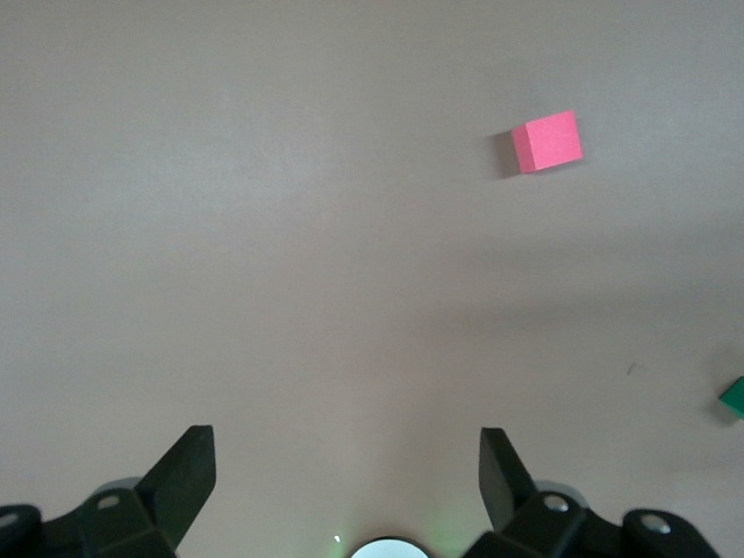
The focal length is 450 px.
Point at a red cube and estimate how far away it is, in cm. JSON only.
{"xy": [546, 142], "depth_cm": 54.5}
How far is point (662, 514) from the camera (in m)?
0.097
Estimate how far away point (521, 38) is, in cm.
57.9
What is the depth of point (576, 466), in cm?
68.5
